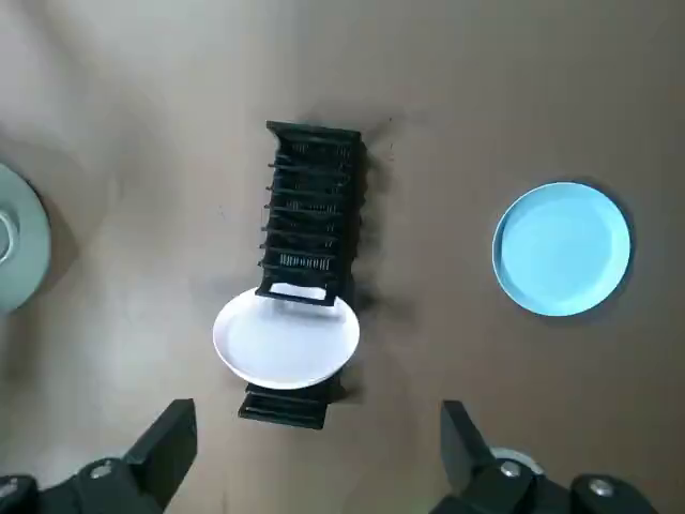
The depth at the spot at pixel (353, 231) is 0.60 metres.
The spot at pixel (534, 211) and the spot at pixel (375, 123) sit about 0.26 metres from each other.
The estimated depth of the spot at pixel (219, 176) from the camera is 0.61 metres.
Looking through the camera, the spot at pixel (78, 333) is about 0.66 metres away.
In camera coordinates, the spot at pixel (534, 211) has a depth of 0.58 metres.
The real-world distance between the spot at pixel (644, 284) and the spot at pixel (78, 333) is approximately 0.86 metres.
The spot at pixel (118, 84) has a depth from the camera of 0.60 metres.
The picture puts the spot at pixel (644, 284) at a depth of 0.58 metres.
